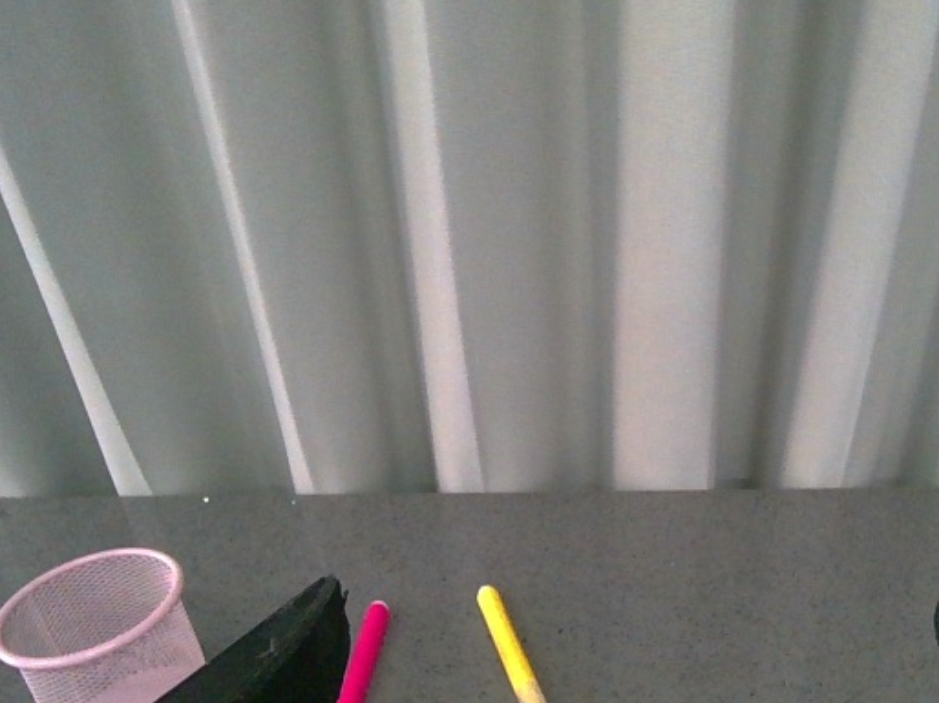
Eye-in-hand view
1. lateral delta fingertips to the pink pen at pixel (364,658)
Left 14.3 centimetres.
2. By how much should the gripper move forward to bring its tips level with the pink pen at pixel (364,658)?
Roughly 25.6 centimetres.
